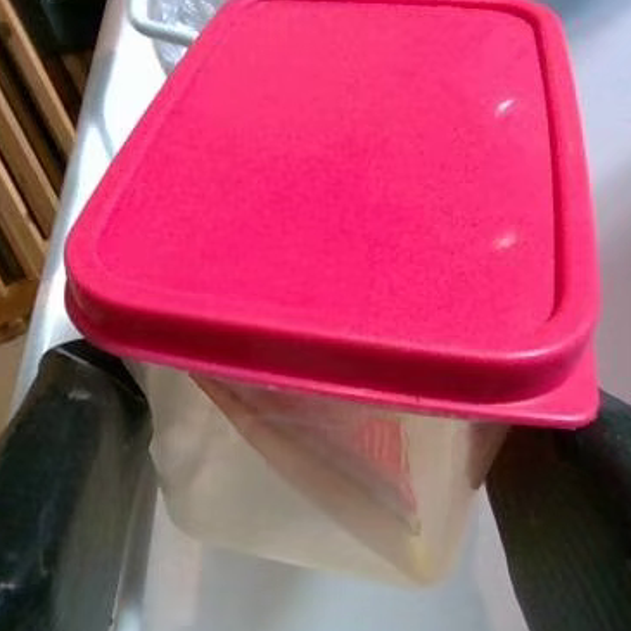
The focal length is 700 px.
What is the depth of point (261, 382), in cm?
7.3
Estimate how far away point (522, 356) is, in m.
0.067
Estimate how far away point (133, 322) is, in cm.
7.5
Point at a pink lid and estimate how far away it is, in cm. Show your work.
Location: (344, 208)
Endpoints: (96, 192), (590, 212)
Apparent size = √((590 − 96)² + (212 − 192)²) = 494 px
Physical size ≈ 6.1 cm
Distance = focal length × physical size ÷ apparent size = 700 × 6.1 ÷ 494 = 8.6 cm
